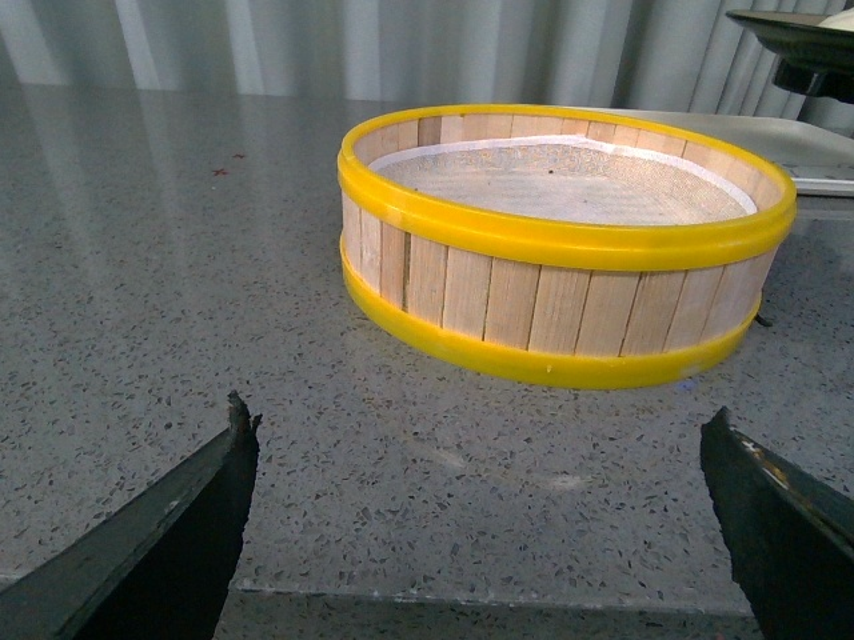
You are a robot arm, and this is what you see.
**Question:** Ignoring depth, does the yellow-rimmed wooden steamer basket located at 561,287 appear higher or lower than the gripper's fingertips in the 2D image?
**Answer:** higher

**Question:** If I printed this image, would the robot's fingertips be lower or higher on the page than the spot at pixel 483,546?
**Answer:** higher

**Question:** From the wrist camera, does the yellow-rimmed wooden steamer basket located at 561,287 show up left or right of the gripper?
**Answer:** right

